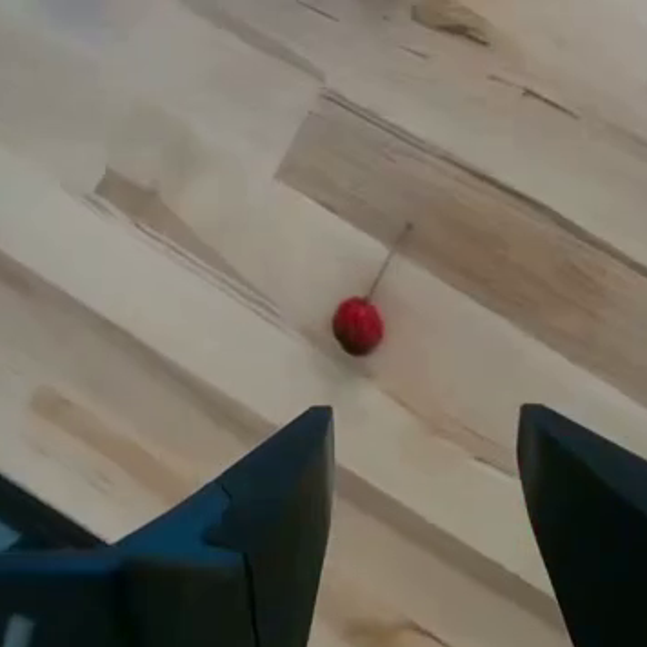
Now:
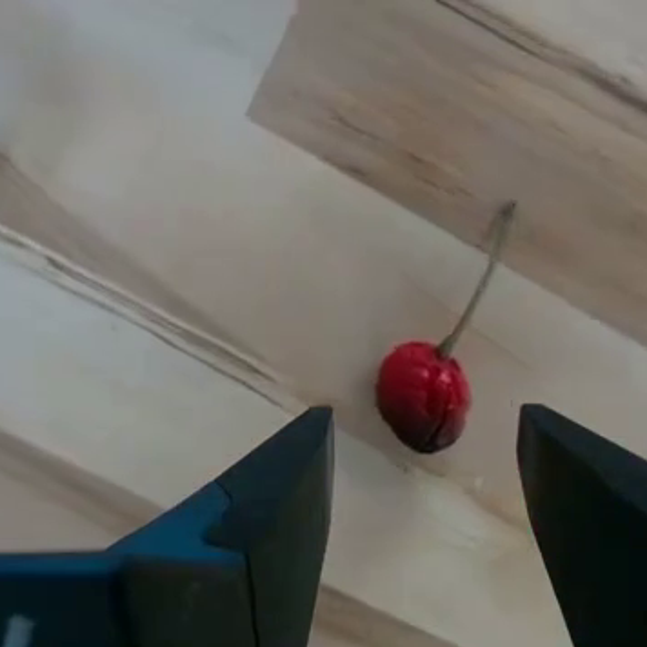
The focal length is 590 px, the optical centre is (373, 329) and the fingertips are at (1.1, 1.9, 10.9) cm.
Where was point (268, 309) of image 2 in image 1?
[278, 276]
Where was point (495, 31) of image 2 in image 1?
[397, 136]
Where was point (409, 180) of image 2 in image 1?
[355, 211]
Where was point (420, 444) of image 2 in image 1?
[356, 352]
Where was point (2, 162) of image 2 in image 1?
[153, 197]
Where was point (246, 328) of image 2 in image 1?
[266, 285]
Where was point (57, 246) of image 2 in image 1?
[175, 239]
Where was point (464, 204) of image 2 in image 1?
[384, 224]
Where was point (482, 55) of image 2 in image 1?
[390, 147]
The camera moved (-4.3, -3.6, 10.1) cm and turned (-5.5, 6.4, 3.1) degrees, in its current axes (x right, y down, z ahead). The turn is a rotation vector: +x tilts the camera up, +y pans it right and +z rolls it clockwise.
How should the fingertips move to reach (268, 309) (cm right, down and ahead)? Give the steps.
Match in image 1: (278, 276)
Lens distortion: small
Corrected for the turn = (278, 276) rotated by (5.5, -6.4, -3.1) degrees = (203, 223)
Shift in y = 223 - 309 = -86 px
Pixels from centre = 223 - 329 = -106 px
Depth = (focal length * move down - pixels from centre * move ahead) / shift = (590 * (-3.6) - (-106) * 10.1) / (-86) = (-2124 - (-1070.6)) / (-86) = -1053.4 / (-86) = 12.2 cm
Right of the camera = (x - centre x) * depth / focal length = (268 - 373) * 12.2 / 590 = -2.2 cm
Down from the camera = (y - centre y) * depth / focal length = (309 - 329) * 12.2 / 590 = -0.4 cm
From the fingertips = (right, down, depth) - fingertips = (-2.2, -0.4, 12.2) - (1.1, 1.9, 10.9) = (-3.3, -2.3, 1.3) cm
Between the fingers? no
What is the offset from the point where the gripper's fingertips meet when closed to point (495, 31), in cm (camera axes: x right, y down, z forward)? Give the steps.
Match in image 1: (397, 136)
Lens distortion: small
Corrected for the turn = (397, 136) rotated by (5.5, -6.4, -3.1) degrees = (318, 71)
Shift in x = 318 - 495 = -177 px
Pixels from centre = 318 - 373 = -55 px
Depth = (focal length * move right - pixels from centre * move ahead) / shift = (590 * (-4.3) - (-55) * 10.1) / (-177) = (-2537 - (-555.5)) / (-177) = -1981.5 / (-177) = 11.2 cm
Right of the camera = (x - centre x) * depth / focal length = (495 - 373) * 11.2 / 590 = 2.3 cm
Down from the camera = (y - centre y) * depth / focal length = (31 - 329) * 11.2 / 590 = -5.7 cm
From the fingertips = (right, down, depth) - fingertips = (2.3, -5.7, 11.2) - (1.1, 1.9, 10.9) = (1.2, -7.6, 0.3) cm
Between the fingers? no
